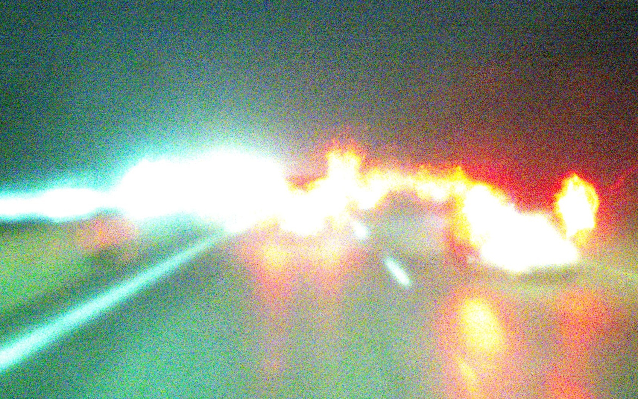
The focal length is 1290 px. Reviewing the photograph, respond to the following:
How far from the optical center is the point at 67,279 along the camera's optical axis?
1781 cm

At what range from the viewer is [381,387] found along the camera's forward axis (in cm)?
959

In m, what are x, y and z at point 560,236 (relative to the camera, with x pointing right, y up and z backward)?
(3.37, -0.52, -17.96)

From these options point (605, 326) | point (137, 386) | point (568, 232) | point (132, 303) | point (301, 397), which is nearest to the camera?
point (301, 397)

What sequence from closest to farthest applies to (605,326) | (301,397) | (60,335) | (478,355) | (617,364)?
1. (301,397)
2. (617,364)
3. (478,355)
4. (60,335)
5. (605,326)

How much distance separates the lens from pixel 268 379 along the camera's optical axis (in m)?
9.68

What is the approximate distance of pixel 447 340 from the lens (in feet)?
40.5

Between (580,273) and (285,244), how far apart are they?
11.9 meters

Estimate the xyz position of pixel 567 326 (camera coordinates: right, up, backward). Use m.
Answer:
(2.65, -1.35, -13.76)

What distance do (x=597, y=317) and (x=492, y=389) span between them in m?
5.35

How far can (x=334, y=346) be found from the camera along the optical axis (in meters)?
11.8

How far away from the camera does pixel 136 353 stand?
11356 millimetres

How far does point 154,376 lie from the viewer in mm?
9943

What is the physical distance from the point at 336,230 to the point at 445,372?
61.2ft

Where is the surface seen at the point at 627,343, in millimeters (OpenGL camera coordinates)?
(2897, -1343, -12083)

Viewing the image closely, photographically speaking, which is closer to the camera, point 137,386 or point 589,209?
point 137,386

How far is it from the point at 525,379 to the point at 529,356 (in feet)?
4.09

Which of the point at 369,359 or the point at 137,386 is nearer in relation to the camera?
the point at 137,386

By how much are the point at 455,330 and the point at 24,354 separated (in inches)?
173

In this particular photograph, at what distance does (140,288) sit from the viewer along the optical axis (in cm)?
1791

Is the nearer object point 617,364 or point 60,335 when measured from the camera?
point 617,364

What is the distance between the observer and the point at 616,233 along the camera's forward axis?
18.1 metres

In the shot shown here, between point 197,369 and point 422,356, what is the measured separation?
200 cm
